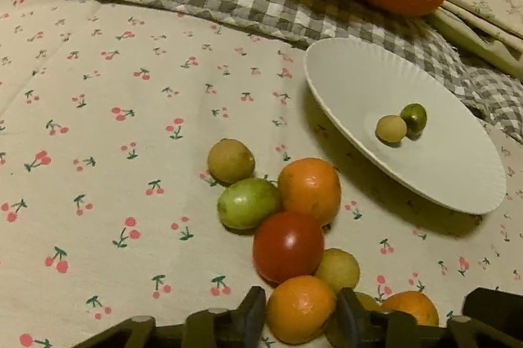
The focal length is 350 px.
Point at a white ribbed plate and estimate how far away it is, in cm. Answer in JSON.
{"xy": [458, 175], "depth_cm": 29.5}
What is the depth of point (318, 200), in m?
0.193
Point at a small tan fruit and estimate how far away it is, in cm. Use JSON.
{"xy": [390, 129], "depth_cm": 28.5}
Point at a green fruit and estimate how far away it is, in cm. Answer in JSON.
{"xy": [248, 203], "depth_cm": 18.1}
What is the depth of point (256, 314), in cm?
12.9
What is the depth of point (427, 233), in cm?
25.5
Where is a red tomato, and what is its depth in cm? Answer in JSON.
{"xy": [288, 246], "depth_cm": 16.9}
